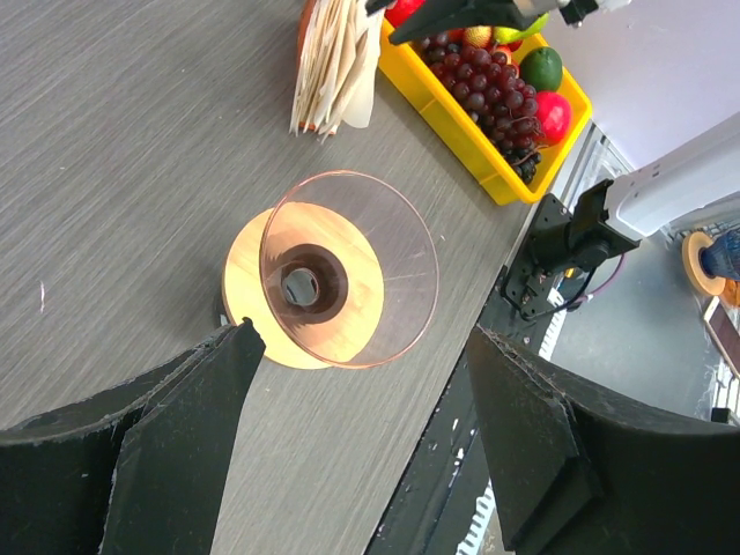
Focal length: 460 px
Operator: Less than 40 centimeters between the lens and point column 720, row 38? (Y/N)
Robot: N
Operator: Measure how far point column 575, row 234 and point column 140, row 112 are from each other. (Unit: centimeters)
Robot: 49.4 centimeters
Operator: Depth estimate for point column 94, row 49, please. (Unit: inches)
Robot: 16.5 inches
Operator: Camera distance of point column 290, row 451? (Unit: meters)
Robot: 0.433 meters
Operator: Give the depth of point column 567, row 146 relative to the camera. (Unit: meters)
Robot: 0.642 meters
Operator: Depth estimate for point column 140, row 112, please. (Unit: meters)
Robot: 0.429 meters
